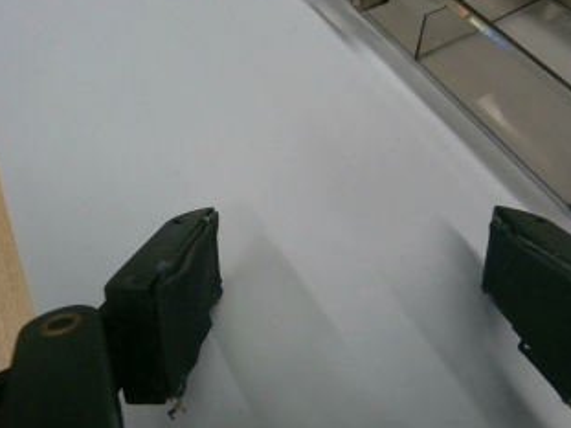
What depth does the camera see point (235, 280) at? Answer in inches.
4.3
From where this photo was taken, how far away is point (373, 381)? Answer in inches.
3.7
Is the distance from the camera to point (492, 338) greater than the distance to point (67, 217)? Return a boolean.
false
